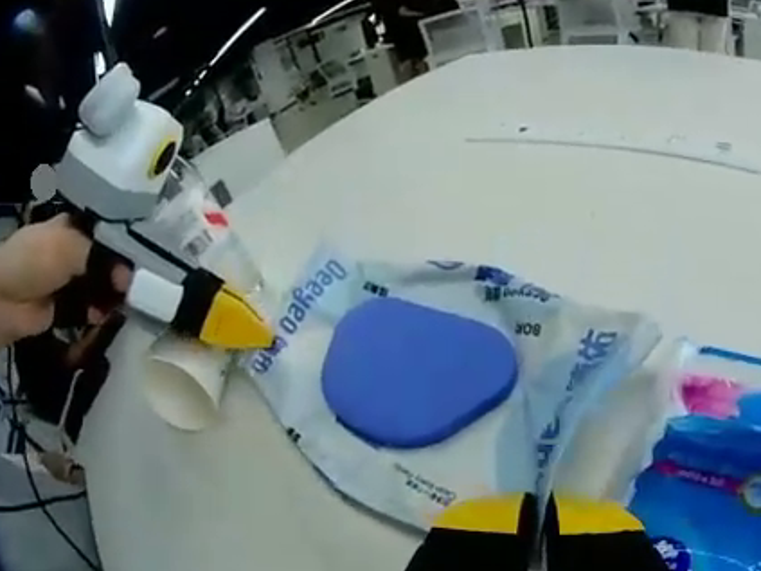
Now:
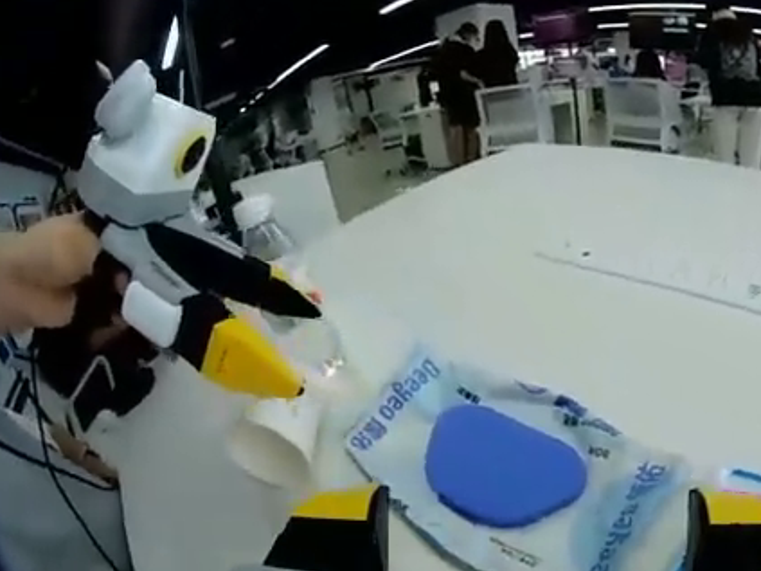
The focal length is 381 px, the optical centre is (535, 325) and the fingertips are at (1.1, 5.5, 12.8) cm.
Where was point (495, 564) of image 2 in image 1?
[397, 502]
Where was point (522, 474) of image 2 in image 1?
[436, 373]
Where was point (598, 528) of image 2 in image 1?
[527, 436]
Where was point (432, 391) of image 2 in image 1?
[337, 293]
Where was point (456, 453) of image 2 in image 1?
[358, 359]
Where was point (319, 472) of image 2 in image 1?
[227, 407]
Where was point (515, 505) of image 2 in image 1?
[426, 416]
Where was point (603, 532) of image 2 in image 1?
[533, 441]
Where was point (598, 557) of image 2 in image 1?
[528, 475]
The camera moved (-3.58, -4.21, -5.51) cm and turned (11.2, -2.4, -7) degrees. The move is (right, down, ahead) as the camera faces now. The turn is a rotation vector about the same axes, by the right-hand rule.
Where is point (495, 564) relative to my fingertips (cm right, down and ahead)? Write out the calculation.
Same point in image 1: (397, 502)
Lens distortion: too large to triangulate
Estimated depth ~ 17.0 cm
Right of the camera ~ -2.1 cm
Down from the camera ~ 12.5 cm
From the fingertips = (right, down, depth) - fingertips = (-2.1, 12.5, 17.0) - (1.1, 5.5, 12.8) = (-3.2, 7.0, 4.2) cm
Between the fingers? no
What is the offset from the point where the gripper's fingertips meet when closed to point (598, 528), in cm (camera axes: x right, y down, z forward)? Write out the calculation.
Same point in image 1: (527, 436)
Lens distortion: too large to triangulate
Estimated depth ~ 18.2 cm
Right of the camera ~ 3.4 cm
Down from the camera ~ 10.9 cm
From the fingertips = (right, down, depth) - fingertips = (3.4, 10.9, 18.2) - (1.1, 5.5, 12.8) = (2.3, 5.4, 5.4) cm
Between the fingers? no
